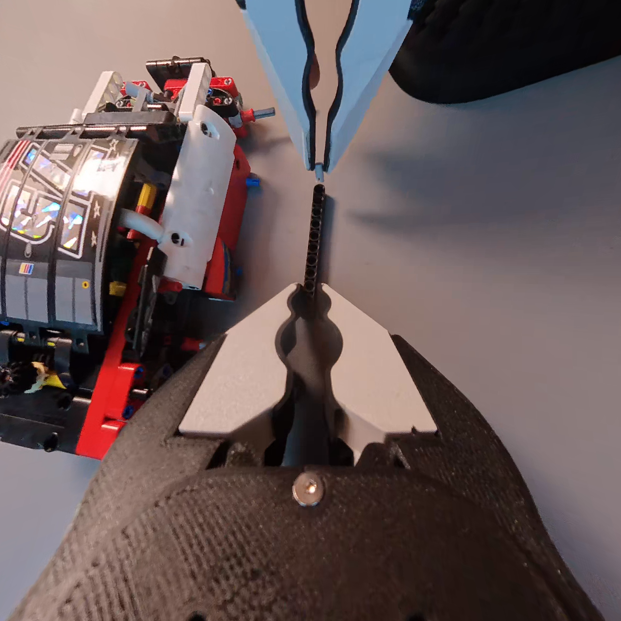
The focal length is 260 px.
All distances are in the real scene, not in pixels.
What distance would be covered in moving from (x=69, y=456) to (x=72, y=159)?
16.2cm

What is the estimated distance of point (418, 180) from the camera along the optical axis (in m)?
0.164

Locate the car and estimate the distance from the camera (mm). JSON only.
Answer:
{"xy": [111, 235], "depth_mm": 103}

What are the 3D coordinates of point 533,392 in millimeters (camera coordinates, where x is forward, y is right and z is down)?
(129, 111, 40)

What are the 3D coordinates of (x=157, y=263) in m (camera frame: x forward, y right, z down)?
(0.110, -0.065, -0.020)

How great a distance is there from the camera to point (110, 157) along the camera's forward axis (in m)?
0.109

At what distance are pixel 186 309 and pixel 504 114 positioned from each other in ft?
0.759

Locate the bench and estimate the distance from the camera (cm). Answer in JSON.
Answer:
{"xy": [470, 235], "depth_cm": 15.2}

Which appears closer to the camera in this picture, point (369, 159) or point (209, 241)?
point (209, 241)

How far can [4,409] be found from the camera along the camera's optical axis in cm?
11.4

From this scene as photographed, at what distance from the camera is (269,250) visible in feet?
0.552

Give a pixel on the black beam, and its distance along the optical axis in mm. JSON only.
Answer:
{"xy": [315, 235], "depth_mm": 162}

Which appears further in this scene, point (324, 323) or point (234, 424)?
point (324, 323)

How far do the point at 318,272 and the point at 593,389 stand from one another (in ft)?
0.491

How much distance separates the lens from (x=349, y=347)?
9.0 cm

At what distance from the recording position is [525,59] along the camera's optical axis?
15.7 centimetres

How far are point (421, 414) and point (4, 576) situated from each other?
0.243m

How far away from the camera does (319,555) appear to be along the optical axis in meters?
0.042

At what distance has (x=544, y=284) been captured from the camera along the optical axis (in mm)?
140

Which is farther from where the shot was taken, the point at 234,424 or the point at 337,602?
the point at 234,424
